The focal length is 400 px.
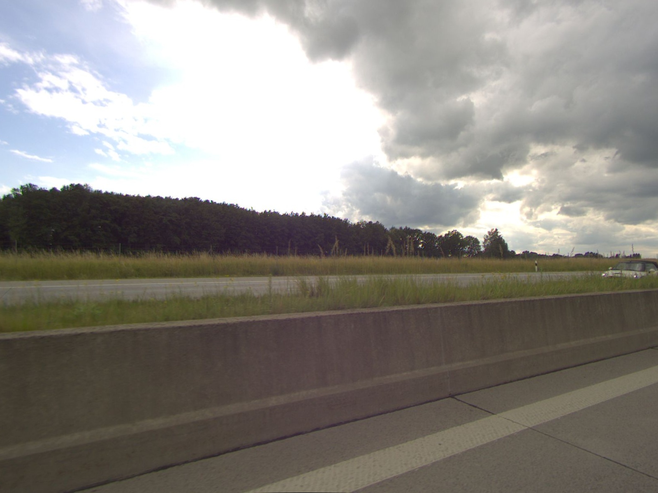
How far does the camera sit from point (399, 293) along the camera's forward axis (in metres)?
4.60

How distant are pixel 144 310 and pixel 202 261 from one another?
22.1 metres

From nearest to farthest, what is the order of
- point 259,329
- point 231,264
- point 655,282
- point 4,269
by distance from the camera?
point 259,329 → point 655,282 → point 4,269 → point 231,264

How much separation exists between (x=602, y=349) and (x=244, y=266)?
74.2 feet

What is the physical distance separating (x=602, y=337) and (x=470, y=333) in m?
3.02

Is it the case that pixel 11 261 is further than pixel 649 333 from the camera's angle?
Yes

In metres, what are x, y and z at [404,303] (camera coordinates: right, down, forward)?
(0.79, 0.58, 4.33)

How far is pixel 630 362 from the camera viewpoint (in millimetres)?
5756

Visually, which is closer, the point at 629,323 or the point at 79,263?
the point at 629,323

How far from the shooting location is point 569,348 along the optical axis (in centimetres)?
576

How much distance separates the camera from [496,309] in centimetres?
494

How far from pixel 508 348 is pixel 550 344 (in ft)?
3.08

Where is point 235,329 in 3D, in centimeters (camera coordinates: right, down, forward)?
(-74, 62, 312)

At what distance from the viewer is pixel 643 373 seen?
207 inches

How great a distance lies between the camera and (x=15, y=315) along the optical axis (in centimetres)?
295

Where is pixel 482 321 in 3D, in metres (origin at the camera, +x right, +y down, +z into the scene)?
(1.79, 0.85, 4.84)

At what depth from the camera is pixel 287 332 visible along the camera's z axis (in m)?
3.36

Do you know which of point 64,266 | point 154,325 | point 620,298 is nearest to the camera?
point 154,325

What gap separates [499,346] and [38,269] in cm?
2252

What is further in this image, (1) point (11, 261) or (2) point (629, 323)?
(1) point (11, 261)

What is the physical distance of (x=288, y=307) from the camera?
12.4ft

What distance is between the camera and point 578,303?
19.9ft

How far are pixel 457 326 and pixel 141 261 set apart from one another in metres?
22.6
